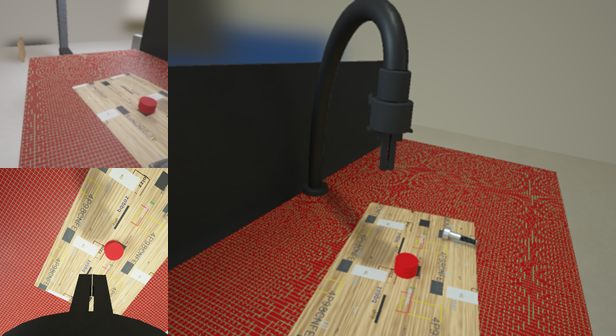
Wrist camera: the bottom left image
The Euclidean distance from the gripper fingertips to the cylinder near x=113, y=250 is 23.8 cm.
